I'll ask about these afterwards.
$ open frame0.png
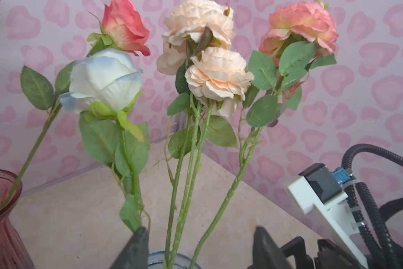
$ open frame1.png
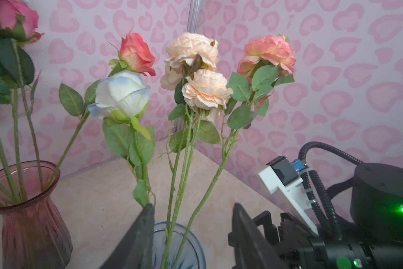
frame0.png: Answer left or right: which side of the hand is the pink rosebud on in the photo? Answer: left
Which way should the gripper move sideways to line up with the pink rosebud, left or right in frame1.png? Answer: left
